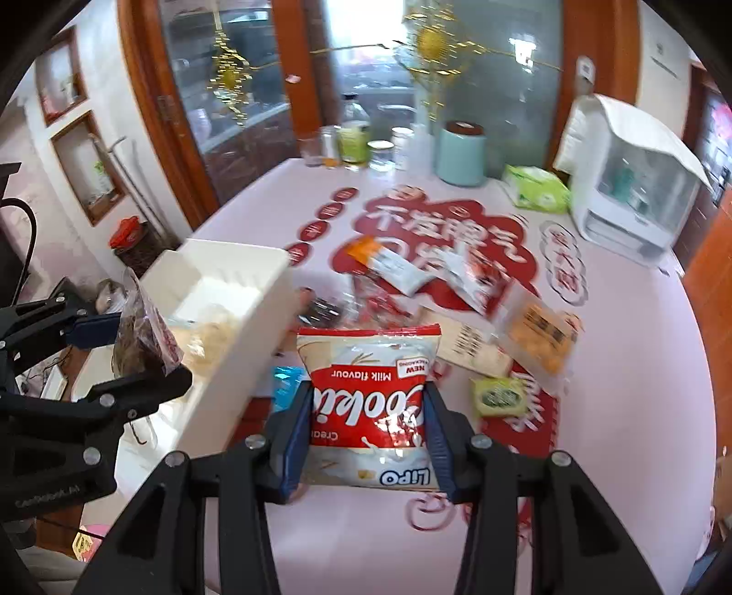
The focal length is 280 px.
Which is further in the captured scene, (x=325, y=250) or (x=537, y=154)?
(x=537, y=154)

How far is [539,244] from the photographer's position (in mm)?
422

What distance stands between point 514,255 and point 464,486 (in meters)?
0.432

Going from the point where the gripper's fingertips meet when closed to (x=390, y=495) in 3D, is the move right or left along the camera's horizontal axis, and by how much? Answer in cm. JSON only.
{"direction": "right", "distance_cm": 2.1}

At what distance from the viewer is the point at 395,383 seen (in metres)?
0.112

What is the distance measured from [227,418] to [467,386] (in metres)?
0.263

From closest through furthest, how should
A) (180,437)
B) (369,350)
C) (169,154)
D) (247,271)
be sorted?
(369,350)
(180,437)
(247,271)
(169,154)

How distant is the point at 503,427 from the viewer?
0.838 feet

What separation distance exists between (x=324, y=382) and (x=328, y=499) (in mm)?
191

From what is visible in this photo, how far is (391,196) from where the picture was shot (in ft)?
1.759

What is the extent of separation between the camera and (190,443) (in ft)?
0.656

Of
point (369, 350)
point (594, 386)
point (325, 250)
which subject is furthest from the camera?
point (325, 250)

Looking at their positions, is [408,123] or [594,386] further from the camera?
[408,123]

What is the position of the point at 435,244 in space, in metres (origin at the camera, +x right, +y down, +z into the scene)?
(0.111, -0.114, 0.433)

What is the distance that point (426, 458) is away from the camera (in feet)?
0.322

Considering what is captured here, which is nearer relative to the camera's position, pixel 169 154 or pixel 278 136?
pixel 278 136

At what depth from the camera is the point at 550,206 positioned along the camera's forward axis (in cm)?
46.5

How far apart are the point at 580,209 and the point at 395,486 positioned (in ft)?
1.903

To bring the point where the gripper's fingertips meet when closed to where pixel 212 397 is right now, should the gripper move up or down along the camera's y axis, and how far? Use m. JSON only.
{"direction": "down", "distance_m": 0.041}

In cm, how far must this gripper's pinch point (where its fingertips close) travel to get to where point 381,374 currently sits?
2.0

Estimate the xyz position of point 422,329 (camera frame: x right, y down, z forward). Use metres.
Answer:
(0.026, 0.007, 0.127)

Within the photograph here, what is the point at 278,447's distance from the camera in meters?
0.075

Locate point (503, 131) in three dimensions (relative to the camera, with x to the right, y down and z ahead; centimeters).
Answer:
(32.4, -43.9, 50.4)

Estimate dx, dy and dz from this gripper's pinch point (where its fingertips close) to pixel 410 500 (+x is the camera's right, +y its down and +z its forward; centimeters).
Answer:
(4.0, 14.0, 9.4)

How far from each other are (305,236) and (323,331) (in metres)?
0.388

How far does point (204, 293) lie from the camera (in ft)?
1.349

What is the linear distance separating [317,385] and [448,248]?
1.220 feet
